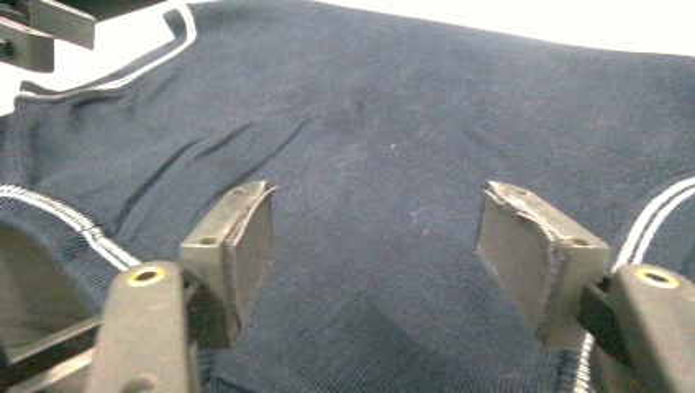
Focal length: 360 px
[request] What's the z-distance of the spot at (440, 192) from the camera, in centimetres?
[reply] Somewhere near 18.0 cm.
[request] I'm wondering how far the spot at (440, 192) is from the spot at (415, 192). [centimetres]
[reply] Around 1.2 cm.
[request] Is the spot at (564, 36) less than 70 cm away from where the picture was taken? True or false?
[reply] True.
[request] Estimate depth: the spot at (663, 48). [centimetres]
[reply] It's about 29.1 cm away.
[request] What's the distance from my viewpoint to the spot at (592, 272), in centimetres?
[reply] The camera is 7.0 cm from the spot at (592, 272).
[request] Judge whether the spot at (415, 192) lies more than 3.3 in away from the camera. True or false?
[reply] True.
